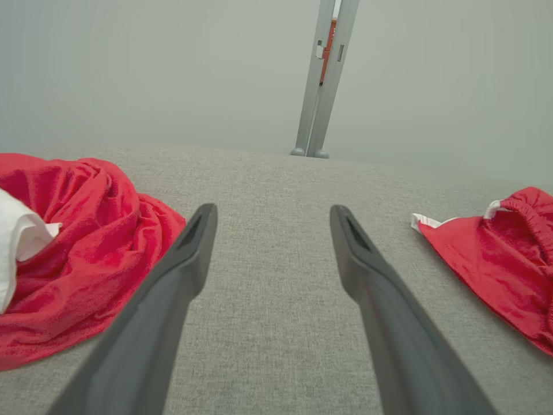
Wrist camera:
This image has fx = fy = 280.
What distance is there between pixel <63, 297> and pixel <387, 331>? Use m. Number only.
0.174
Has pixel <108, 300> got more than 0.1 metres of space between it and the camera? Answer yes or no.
yes
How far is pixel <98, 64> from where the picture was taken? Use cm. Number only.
60.3
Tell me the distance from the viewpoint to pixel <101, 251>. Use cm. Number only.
18.8
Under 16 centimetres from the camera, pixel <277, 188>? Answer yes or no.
no
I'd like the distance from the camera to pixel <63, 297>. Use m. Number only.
0.155
